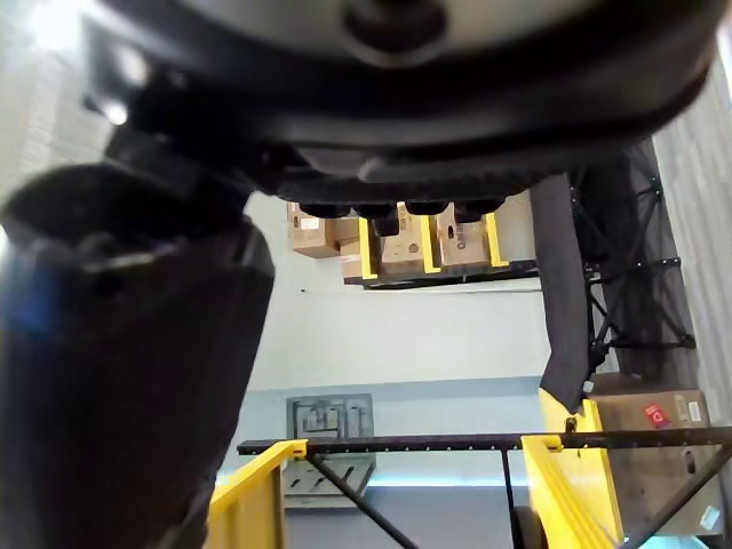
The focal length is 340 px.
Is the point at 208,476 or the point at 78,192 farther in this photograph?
the point at 208,476

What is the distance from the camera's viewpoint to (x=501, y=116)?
0.051 metres

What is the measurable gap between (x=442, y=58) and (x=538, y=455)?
0.928m

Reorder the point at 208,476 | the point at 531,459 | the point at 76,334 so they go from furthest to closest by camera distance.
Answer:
the point at 531,459
the point at 208,476
the point at 76,334

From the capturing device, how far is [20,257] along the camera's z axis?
0.041 m

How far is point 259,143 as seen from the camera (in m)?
0.053

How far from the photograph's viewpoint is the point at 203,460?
0.062m

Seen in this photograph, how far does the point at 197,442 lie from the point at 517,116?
0.073 metres

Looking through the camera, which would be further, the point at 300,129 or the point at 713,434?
the point at 713,434

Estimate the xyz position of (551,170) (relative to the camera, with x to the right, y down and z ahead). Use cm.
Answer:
(3.2, -2.0, 6.3)

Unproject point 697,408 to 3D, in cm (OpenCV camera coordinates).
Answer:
(123.5, 48.2, 131.1)

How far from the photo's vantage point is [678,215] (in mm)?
1329

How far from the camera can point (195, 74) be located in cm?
4.5

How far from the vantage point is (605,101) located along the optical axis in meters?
0.049

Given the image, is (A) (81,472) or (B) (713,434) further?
(B) (713,434)

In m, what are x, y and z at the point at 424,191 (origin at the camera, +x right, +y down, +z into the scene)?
(0.011, -0.018, 0.071)

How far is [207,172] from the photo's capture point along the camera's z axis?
5.4 centimetres

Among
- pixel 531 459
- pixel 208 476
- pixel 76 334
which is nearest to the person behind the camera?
pixel 76 334

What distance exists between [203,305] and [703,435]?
1264 millimetres

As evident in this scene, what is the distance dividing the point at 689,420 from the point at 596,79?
6.101ft

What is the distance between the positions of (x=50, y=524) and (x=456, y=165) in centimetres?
8.2

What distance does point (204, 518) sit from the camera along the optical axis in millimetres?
76
